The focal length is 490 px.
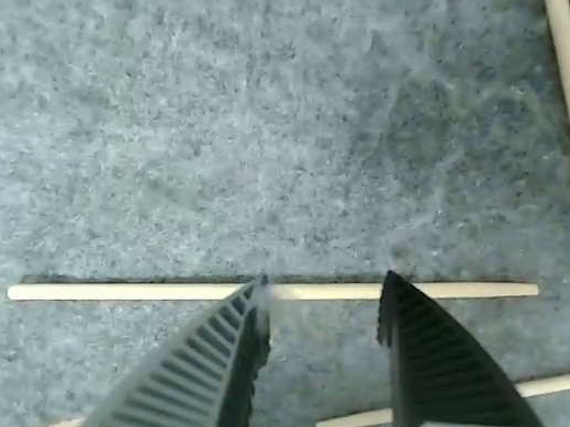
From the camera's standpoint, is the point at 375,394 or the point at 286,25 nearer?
the point at 286,25

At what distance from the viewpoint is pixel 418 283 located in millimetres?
187

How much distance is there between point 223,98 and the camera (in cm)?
15.7

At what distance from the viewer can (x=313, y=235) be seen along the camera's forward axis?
0.585 feet

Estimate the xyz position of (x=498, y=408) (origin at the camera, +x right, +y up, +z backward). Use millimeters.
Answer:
(35, -32, -79)

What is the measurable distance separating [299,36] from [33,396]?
0.18 meters

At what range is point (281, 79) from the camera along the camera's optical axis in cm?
15.4

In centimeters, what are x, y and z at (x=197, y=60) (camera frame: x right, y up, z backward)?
(-2.7, 4.6, -15.3)

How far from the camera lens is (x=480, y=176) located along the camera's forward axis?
167mm

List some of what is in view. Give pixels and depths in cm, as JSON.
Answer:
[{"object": "single chopstick", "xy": [123, 293], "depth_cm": 18.7}, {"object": "grey counter", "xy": [233, 93], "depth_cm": 15.7}]

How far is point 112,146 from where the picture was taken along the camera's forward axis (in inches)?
6.51

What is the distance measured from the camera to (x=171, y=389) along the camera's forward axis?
8.8 centimetres

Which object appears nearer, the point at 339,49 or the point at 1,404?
the point at 339,49

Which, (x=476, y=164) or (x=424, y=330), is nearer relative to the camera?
(x=424, y=330)

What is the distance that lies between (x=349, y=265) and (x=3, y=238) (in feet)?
0.41

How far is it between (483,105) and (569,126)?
30mm

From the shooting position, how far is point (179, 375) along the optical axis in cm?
9.1

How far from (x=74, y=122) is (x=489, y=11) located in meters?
0.13
